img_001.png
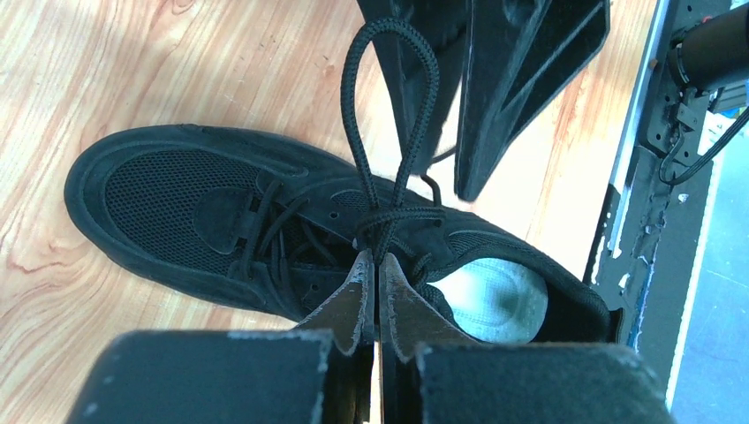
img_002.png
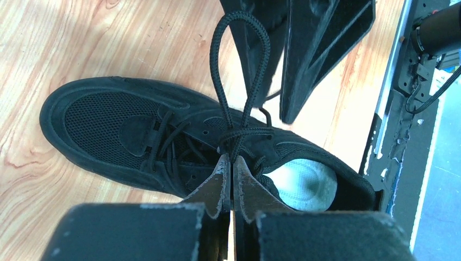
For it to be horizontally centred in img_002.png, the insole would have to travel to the left.
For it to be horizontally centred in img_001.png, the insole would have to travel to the left.
